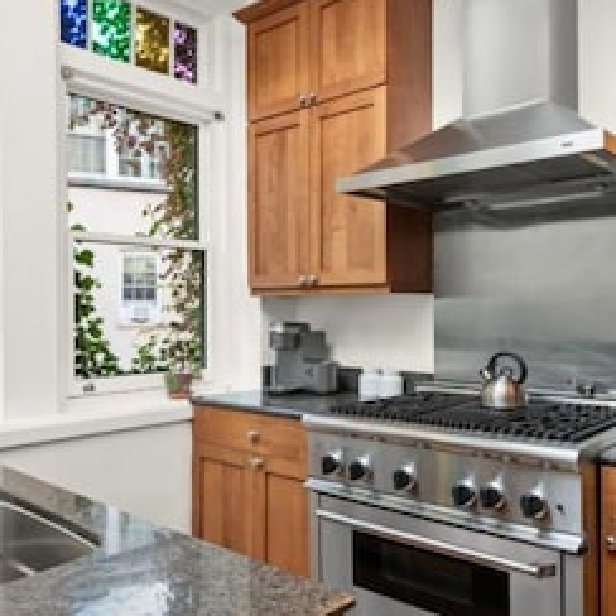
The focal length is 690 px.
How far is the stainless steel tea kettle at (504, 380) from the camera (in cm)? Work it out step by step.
Opposite edges: (502, 350), (502, 409)
Real size ≈ 19.7 cm
Size in the image = 409 - 350 = 59 px
Distance from the camera = focal length * real size / size in the image = 690 * 19.7 / 59 = 230.4 cm
